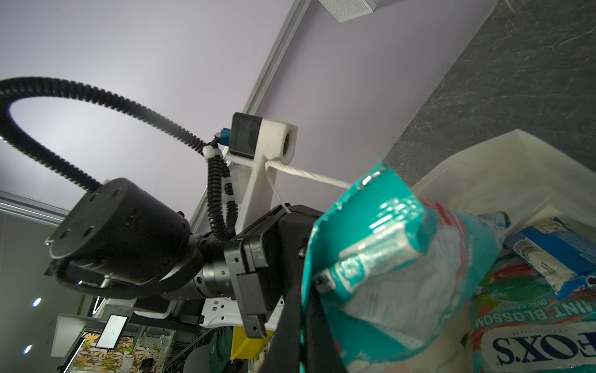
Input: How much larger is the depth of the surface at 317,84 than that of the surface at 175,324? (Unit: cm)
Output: Something like 14.4 cm.
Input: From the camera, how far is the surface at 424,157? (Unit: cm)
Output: Maybe 48.8 cm.
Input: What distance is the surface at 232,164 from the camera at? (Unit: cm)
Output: It's about 17.3 cm away.
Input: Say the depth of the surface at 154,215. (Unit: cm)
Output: Around 15.2 cm.
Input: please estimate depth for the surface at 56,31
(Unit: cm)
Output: 40.4 cm, roughly.
